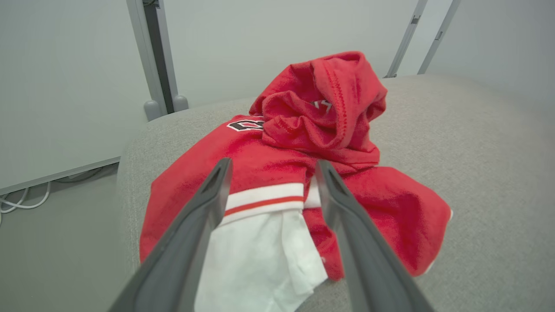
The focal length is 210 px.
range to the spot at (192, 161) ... 16 cm
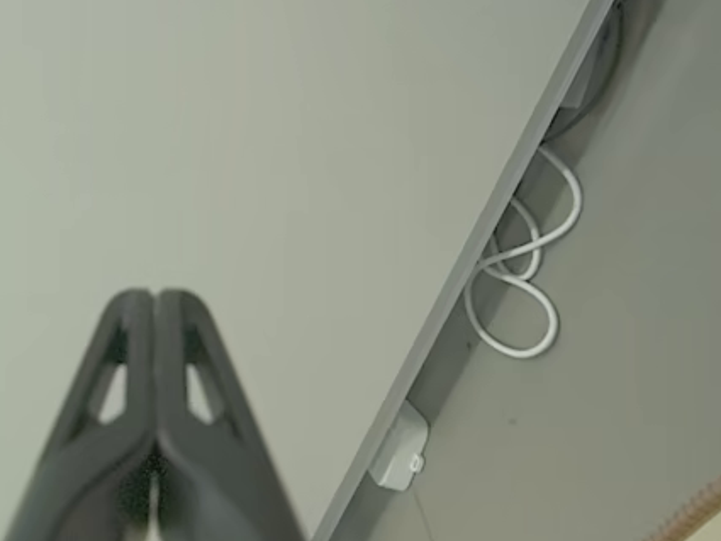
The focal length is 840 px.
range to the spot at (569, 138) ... 89 cm
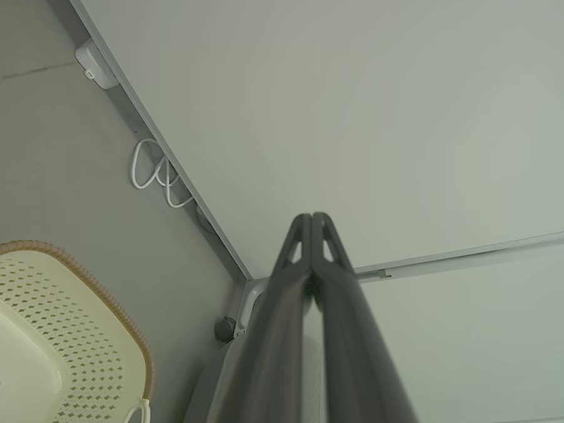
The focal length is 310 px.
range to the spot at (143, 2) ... 58 cm
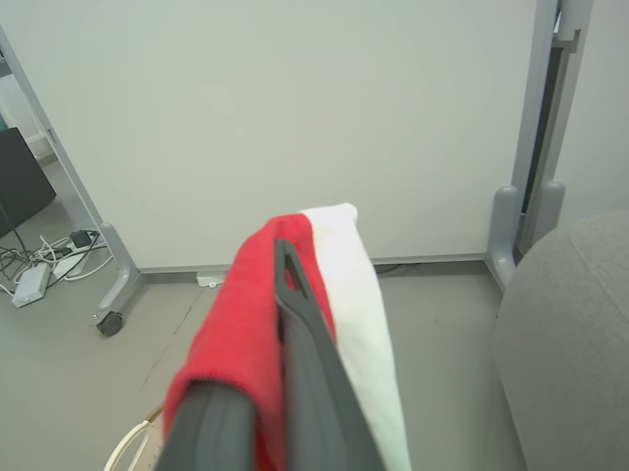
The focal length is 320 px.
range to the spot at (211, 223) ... 78 cm
